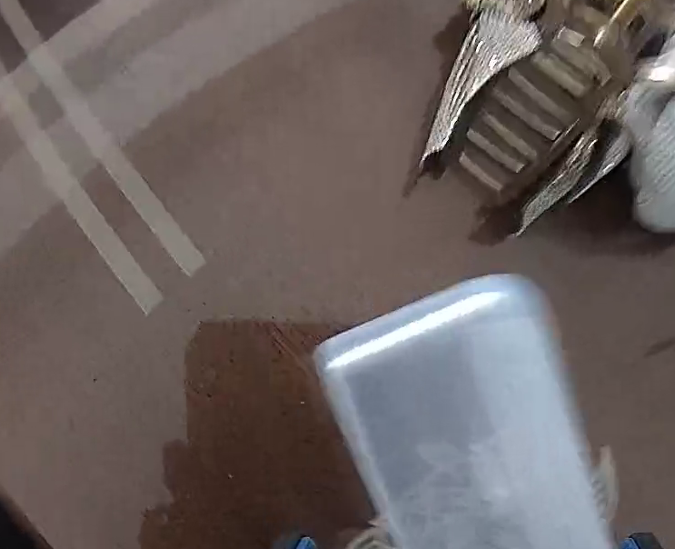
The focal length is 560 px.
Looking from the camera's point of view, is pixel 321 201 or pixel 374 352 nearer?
pixel 374 352

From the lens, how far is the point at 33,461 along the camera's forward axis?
123mm

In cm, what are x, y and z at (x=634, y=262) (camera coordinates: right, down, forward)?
(8.6, -0.6, 14.8)

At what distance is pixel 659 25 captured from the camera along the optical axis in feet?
0.365

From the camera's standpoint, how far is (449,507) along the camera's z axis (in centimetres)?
8.7

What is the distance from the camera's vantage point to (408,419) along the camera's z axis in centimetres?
9.0

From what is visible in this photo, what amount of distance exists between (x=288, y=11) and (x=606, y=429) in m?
0.150

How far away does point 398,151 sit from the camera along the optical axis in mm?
145

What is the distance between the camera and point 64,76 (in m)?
0.140

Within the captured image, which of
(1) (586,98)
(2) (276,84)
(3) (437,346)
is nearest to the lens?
(3) (437,346)

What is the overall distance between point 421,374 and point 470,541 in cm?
3.0

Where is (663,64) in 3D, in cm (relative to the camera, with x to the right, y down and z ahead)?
(7.2, -5.4, 11.0)

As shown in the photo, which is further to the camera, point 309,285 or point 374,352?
point 309,285

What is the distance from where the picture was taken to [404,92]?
14.9 centimetres

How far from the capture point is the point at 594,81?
0.121 metres

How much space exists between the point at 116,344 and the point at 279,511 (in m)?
0.057

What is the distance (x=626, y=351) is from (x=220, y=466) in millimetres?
115

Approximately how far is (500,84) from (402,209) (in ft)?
0.137

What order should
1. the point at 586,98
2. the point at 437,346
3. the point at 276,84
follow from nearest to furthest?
the point at 437,346
the point at 586,98
the point at 276,84

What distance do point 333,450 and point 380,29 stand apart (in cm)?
11.6

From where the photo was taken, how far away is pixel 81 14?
144 millimetres

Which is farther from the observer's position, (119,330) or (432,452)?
(119,330)

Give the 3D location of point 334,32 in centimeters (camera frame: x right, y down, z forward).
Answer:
(-0.4, -6.9, 15.0)
